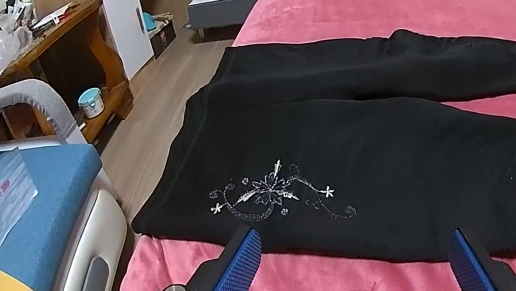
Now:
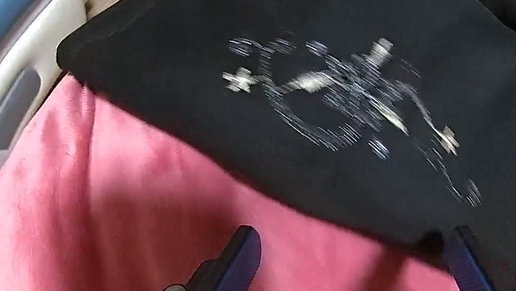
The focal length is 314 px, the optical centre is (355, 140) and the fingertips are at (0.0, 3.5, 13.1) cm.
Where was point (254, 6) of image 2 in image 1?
[212, 172]
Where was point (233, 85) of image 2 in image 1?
[214, 211]
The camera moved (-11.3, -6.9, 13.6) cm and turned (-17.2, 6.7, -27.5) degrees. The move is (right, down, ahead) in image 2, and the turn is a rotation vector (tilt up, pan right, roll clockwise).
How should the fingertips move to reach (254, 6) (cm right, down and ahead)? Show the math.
Match in image 1: (212, 172)
Lens distortion: too large to triangulate
Depth by eye ≈ 13.8 cm
Right of the camera ≈ -4.9 cm
Down from the camera ≈ -6.6 cm
From the fingertips = (right, down, depth) − fingertips = (-4.9, -6.6, 13.8) − (0.0, 3.5, 13.1) = (-4.9, -10.1, 0.7) cm
Would the fingertips close on that exact spot? no
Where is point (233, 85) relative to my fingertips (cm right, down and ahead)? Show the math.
Match in image 1: (214, 211)
Lens distortion: too large to triangulate
Depth by eye ≈ 12.6 cm
Right of the camera ≈ -5.2 cm
Down from the camera ≈ -2.4 cm
From the fingertips = (right, down, depth) − fingertips = (-5.2, -2.4, 12.6) − (0.0, 3.5, 13.1) = (-5.2, -5.9, -0.5) cm
Would the fingertips close on that exact spot? no
